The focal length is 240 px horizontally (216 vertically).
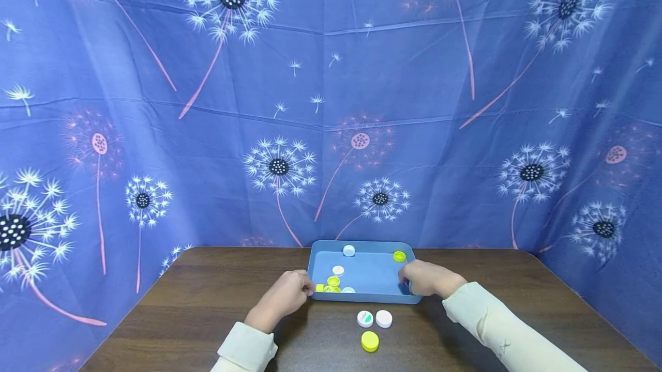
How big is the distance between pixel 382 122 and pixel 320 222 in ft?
1.107

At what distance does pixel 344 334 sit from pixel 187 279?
41.6 centimetres

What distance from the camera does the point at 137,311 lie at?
526 millimetres

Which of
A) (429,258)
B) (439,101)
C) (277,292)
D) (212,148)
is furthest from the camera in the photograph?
(429,258)

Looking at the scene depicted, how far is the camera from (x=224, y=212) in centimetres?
66.7

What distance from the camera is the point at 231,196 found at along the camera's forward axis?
25.09 inches

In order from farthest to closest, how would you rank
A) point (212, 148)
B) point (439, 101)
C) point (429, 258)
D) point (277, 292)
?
point (429, 258), point (212, 148), point (439, 101), point (277, 292)

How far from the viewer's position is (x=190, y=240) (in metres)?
0.727

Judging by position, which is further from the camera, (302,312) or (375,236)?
(375,236)

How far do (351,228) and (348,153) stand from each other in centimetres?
24.7

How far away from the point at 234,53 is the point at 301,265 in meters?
0.577

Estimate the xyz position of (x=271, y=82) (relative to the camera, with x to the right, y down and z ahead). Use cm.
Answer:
(-11.4, -24.4, 50.9)

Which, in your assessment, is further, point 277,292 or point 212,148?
point 212,148

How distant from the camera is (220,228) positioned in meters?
0.696

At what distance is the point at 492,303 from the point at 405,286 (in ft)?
0.724

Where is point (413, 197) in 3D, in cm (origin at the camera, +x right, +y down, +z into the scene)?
(22.8, 3.2, 62.2)

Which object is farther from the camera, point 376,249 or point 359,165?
point 376,249

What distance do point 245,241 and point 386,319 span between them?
0.444 m

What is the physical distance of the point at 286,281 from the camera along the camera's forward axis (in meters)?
0.459

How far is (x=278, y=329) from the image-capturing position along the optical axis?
0.494 m

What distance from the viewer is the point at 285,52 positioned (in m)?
0.480

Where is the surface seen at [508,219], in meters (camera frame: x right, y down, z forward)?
(0.511, 0.103, 0.667)

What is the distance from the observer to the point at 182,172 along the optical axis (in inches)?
24.28
